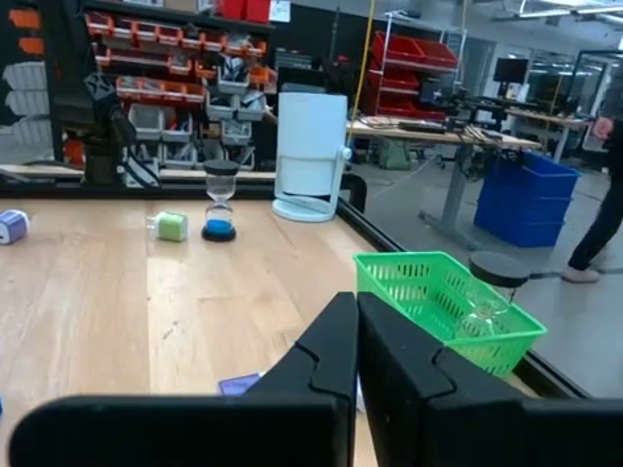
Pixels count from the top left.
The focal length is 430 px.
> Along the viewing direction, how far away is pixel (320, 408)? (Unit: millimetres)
34mm.
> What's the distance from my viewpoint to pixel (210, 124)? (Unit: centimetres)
224.8cm.
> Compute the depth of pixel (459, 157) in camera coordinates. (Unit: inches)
109.9in.
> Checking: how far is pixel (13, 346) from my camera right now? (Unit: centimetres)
33.4cm.
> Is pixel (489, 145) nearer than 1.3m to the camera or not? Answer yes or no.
No.
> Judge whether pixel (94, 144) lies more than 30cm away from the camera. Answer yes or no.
Yes.
